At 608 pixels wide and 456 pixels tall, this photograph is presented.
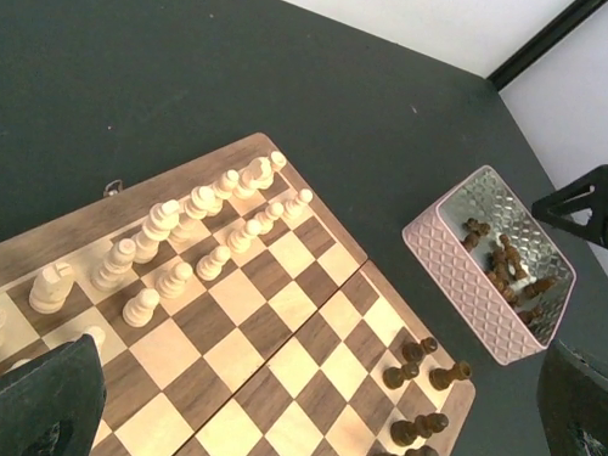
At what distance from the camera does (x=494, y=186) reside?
22.31 inches

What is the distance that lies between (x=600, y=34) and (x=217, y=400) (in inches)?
34.37

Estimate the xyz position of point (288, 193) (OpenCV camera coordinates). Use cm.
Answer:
(-1.2, -2.8, 39.1)

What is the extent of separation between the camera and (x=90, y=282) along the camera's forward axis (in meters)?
0.270

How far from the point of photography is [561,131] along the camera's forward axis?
83.6 centimetres

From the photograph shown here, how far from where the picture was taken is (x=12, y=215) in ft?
0.945

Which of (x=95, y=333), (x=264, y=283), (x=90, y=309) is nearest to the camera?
(x=95, y=333)

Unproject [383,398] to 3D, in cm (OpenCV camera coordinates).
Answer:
(5.7, 12.1, 34.2)

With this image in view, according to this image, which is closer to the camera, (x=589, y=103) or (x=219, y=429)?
(x=219, y=429)

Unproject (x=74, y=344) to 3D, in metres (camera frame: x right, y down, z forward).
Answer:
(-0.042, 0.021, 0.090)

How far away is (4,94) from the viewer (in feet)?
1.063

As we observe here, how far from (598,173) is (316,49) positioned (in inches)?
14.00

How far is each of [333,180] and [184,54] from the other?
0.613 feet

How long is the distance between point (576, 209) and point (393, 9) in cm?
44.2

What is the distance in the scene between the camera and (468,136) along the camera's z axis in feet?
2.319

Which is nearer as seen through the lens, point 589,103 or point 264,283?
point 264,283

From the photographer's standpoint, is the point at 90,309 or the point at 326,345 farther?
the point at 326,345

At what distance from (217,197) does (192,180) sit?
0.034 metres

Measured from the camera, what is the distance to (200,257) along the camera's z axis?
1.040 ft

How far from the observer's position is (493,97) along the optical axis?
2.792 ft

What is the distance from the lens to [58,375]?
8.3 centimetres

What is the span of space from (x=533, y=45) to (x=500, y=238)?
1.597 feet

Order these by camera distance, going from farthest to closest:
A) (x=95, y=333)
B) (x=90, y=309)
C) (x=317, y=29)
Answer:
(x=317, y=29)
(x=90, y=309)
(x=95, y=333)
